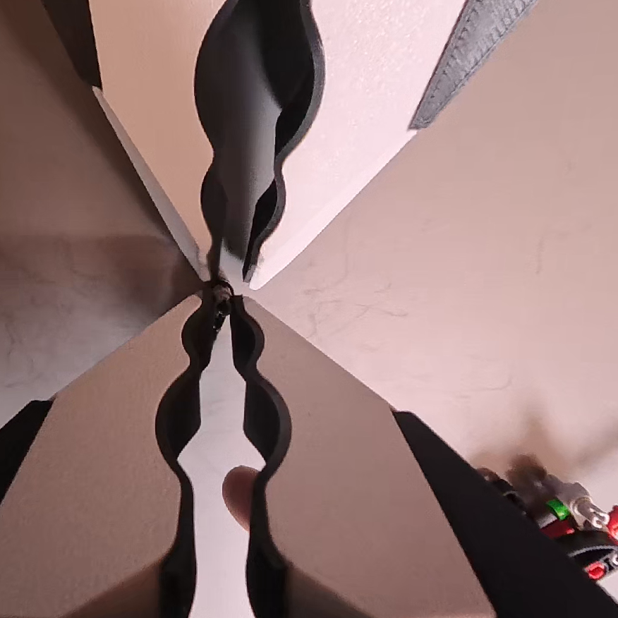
**Question:** Is distance camera to the point at column 456, row 291 smaller than 9.6 inches? Write 1 for yes and 0 for no.
**Answer:** 1

**Question:** How far is the point at column 456, row 291 to the point at column 118, row 321?
**Answer:** Roughly 4.1 inches.

**Question:** Please report the distance between the lens and the point at column 578, row 489.
**Answer:** Close to 7.3 inches.

